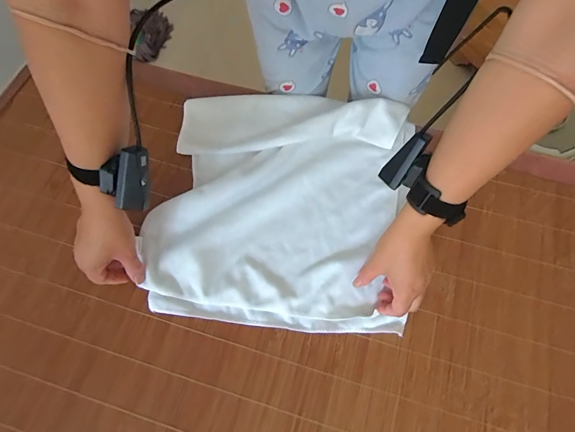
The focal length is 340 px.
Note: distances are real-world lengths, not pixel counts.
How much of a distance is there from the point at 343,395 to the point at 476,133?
372 millimetres

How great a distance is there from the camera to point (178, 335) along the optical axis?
48.8 centimetres

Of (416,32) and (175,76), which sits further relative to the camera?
(175,76)

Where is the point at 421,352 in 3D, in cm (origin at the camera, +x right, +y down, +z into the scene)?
(19.3, 19.7, 48.4)

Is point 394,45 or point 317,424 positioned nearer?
point 317,424

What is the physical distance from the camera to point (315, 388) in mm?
468

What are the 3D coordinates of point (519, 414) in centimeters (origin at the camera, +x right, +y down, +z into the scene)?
(32.0, 27.3, 46.3)

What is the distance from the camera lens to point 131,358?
471 mm

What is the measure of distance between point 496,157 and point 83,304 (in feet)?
1.861

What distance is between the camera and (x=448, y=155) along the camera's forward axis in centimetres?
33.7

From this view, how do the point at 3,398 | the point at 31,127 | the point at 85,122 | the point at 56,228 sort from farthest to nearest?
1. the point at 31,127
2. the point at 56,228
3. the point at 3,398
4. the point at 85,122

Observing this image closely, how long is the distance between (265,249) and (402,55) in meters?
0.384

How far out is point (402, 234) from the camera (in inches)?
16.25

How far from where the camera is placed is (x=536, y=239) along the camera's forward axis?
54.6cm

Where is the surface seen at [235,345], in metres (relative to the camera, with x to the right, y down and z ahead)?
(-0.075, 0.186, 0.484)

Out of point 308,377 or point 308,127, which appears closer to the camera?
point 308,377

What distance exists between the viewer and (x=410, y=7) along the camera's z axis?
0.479m

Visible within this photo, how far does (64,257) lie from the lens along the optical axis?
53.0cm

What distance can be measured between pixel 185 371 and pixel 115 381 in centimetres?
9.7

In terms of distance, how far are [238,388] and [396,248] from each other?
0.939 feet

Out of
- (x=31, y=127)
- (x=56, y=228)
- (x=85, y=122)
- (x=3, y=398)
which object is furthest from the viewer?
(x=31, y=127)

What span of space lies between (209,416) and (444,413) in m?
0.319

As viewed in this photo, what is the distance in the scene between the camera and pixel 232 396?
458mm
